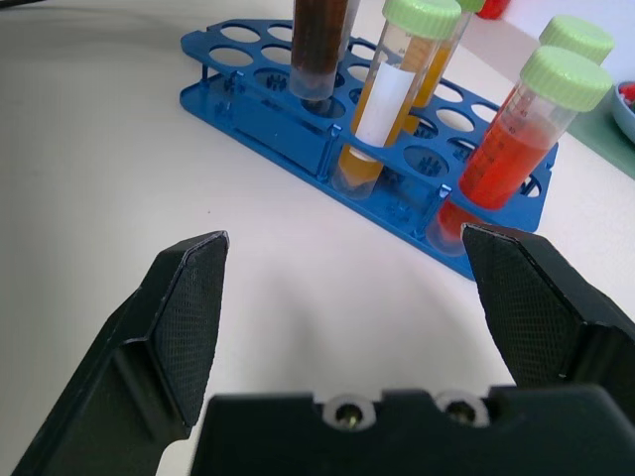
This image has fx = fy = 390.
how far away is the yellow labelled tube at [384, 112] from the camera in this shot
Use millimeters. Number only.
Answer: 204
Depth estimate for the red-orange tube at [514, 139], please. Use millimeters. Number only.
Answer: 181
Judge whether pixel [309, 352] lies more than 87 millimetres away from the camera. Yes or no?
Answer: yes
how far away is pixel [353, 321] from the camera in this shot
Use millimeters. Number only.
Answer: 194
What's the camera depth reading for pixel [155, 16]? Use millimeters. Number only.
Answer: 332
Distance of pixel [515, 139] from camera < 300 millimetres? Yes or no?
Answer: yes
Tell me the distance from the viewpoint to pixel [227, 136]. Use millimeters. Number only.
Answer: 260
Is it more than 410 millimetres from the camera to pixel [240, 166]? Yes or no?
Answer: no
